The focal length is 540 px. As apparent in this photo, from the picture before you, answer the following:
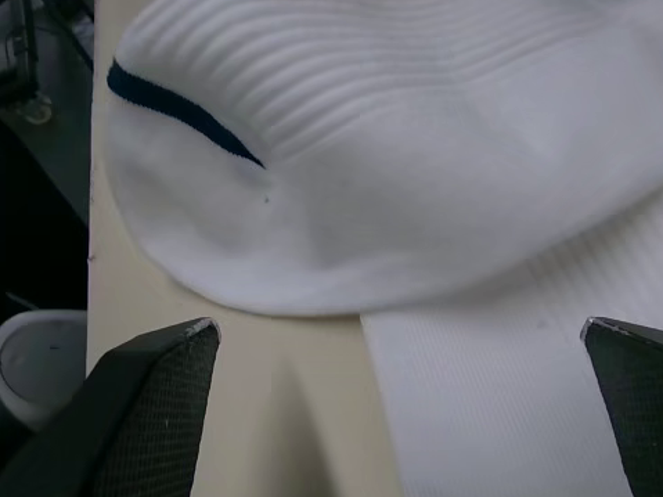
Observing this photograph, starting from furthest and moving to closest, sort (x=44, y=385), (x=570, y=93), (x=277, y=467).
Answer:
1. (x=44, y=385)
2. (x=570, y=93)
3. (x=277, y=467)

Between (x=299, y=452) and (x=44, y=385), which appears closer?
(x=299, y=452)

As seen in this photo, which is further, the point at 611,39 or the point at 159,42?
the point at 611,39

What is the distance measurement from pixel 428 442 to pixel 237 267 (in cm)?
7.0

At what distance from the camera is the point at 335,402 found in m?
0.12

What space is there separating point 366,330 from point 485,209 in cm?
3.9

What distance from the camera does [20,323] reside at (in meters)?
0.31

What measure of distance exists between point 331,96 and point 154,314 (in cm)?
7.7

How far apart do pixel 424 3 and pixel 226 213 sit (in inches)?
4.00

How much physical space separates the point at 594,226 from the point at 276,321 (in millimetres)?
79

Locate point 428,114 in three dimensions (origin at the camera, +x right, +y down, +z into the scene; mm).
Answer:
(22, -31, 126)

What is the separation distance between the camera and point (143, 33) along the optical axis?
12.7 centimetres

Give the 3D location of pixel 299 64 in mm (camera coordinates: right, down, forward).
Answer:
(-7, -41, 123)

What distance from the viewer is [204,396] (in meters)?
0.10

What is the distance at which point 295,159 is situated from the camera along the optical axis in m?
0.13

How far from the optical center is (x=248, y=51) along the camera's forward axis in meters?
0.12

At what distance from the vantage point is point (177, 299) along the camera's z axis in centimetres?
15.2

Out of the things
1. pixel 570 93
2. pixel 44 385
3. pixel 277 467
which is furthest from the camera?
pixel 44 385

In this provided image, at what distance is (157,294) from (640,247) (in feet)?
0.41

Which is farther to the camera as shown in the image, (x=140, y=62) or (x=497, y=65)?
(x=497, y=65)

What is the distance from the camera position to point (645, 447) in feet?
0.26

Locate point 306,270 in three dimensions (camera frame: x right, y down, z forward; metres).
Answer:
(-0.006, 0.006, 0.140)

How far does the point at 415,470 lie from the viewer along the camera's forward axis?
0.351 feet
